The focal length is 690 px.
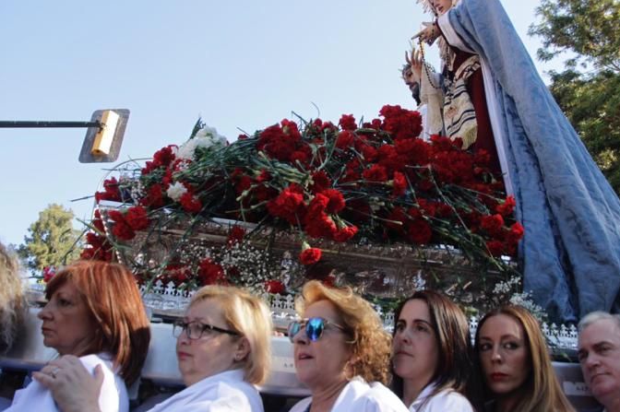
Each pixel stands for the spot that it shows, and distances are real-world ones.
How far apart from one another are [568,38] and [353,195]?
14051 mm

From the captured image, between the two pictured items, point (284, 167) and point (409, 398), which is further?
point (284, 167)

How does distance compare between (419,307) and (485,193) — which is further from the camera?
(485,193)

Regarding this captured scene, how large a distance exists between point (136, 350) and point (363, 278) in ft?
6.48

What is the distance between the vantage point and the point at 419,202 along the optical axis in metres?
4.32

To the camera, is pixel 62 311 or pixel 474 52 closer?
pixel 62 311

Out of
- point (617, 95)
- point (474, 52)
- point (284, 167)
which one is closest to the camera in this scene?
point (284, 167)

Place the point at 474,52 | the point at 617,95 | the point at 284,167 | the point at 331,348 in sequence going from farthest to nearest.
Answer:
the point at 617,95 → the point at 474,52 → the point at 284,167 → the point at 331,348

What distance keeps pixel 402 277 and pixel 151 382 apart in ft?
6.57

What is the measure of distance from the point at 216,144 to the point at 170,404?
2.50 meters

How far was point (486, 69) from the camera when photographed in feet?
19.4

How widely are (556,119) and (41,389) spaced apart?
14.3 feet

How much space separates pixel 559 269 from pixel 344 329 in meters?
2.39

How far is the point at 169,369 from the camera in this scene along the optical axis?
273 centimetres

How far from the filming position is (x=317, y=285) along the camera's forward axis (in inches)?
108

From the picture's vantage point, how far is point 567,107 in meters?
15.2

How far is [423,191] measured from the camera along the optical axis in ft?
15.3

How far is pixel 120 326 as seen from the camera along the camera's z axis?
2.65m

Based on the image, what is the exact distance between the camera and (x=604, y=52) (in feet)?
51.2

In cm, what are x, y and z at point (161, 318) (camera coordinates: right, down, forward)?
(-75, 57, 357)

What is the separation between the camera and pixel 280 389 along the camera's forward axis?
9.18 feet

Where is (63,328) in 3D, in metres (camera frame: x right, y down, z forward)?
(-0.91, 0.45, 2.63)

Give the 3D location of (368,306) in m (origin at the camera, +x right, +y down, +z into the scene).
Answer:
(0.23, 0.40, 2.71)
